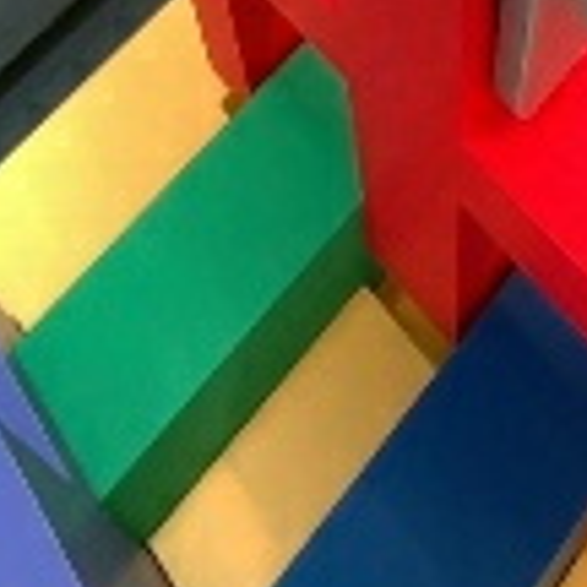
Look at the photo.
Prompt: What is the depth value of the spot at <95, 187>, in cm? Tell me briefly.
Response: The distance from the camera to the spot at <95, 187> is 24.8 cm.

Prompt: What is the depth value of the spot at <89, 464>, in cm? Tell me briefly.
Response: The distance from the camera to the spot at <89, 464> is 19.1 cm.

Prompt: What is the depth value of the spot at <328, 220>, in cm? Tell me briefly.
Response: The distance from the camera to the spot at <328, 220> is 20.1 cm.

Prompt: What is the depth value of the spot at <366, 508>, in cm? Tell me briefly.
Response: The distance from the camera to the spot at <366, 508> is 17.6 cm.

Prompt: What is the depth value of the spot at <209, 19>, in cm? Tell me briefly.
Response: The distance from the camera to the spot at <209, 19> is 22.1 cm.

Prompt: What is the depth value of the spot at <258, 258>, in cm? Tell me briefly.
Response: The distance from the camera to the spot at <258, 258> is 20.0 cm.

